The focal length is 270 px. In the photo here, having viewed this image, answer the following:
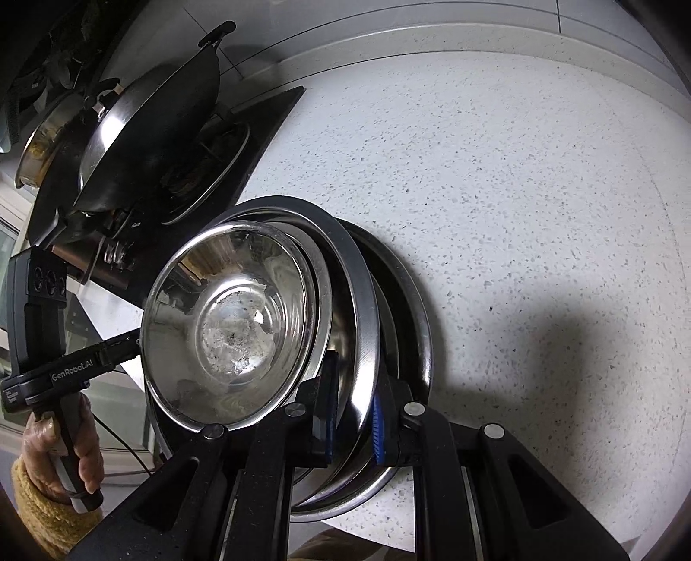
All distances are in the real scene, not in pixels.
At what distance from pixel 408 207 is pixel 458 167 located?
0.052m

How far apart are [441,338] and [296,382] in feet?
0.256

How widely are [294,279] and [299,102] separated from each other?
33.9 centimetres

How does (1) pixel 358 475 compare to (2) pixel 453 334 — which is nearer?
(1) pixel 358 475

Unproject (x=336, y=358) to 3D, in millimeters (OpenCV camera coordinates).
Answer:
(-4, 28, 108)

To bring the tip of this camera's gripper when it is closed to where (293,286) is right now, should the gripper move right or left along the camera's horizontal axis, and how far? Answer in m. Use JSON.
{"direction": "left", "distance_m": 0.028}

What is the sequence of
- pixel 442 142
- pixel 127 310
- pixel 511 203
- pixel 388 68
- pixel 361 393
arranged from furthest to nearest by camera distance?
pixel 127 310
pixel 388 68
pixel 442 142
pixel 511 203
pixel 361 393

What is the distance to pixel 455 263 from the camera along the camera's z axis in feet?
0.477

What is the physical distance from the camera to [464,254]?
14.5 centimetres

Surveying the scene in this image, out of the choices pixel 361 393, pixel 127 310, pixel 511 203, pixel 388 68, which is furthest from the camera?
pixel 127 310

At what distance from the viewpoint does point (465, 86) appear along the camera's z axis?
201mm

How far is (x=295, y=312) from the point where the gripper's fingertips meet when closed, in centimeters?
3.7

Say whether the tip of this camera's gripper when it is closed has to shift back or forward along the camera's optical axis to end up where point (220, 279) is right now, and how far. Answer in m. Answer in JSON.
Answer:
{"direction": "forward", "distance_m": 0.040}

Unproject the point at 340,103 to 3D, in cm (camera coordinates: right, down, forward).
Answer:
(-0.7, -23.2, 27.1)

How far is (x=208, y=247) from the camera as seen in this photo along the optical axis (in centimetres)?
16.1

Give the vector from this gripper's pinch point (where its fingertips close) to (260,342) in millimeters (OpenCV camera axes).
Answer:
(-51, -6, 17)

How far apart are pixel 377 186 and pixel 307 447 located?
0.590 feet

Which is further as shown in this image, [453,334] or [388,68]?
[388,68]

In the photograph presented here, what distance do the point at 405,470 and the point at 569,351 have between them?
0.353 ft

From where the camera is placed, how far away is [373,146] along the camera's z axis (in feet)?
0.694

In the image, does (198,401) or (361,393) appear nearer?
(361,393)

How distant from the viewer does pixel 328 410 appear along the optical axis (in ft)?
0.262

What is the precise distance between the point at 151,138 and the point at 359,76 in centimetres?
28.8

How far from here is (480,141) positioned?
0.555 feet

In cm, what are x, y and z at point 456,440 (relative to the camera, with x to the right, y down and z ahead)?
(3.4, 4.6, 6.7)

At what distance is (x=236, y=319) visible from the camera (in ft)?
0.521

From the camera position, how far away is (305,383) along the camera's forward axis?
97 millimetres
